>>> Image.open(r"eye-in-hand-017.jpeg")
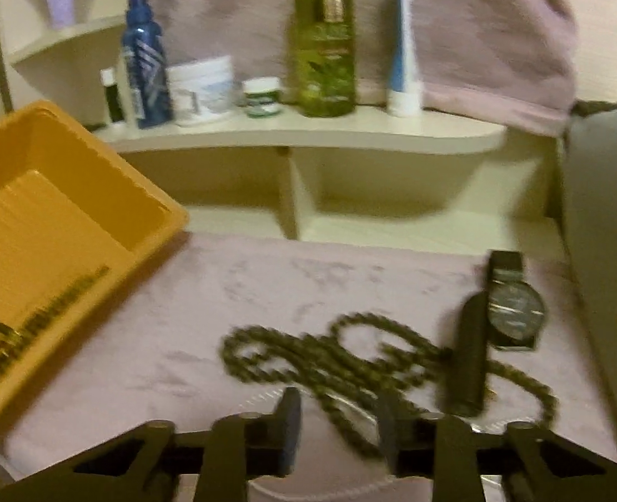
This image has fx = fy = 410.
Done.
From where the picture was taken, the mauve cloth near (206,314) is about thirty centimetres away.
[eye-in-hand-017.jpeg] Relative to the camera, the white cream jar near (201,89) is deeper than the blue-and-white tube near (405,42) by six centimetres.
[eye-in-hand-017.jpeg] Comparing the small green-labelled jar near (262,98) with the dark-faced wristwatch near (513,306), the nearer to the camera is the dark-faced wristwatch.
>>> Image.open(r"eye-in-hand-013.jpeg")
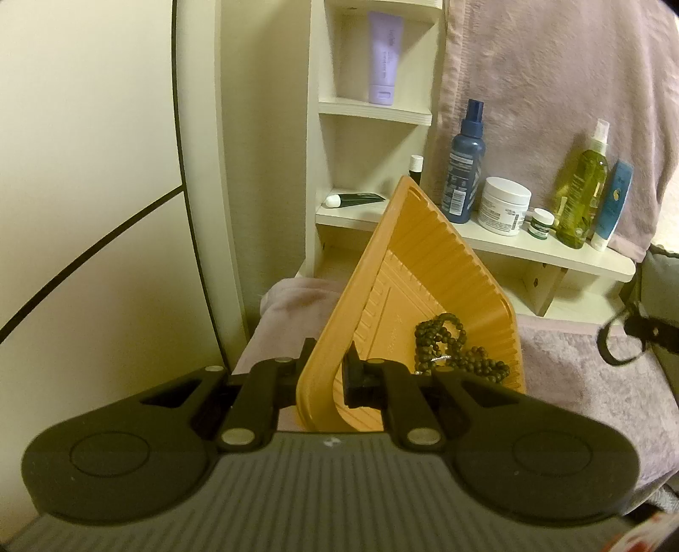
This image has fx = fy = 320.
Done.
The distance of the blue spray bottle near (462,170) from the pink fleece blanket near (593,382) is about thirty-four centimetres.
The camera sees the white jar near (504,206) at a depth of thirty-four centimetres.
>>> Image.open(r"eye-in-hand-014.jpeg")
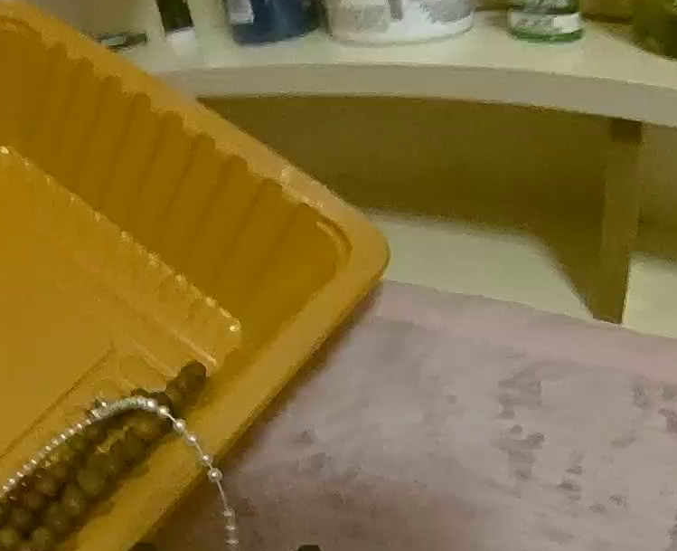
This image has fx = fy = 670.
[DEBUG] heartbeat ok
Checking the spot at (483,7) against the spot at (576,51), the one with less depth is the spot at (576,51).
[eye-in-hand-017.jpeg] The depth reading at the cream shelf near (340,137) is thirty-two centimetres.
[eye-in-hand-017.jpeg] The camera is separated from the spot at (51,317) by twenty-nine centimetres.
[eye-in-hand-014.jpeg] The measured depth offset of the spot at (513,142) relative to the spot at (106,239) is seven centimetres.
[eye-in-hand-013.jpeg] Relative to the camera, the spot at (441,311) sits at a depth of thirty-five centimetres.
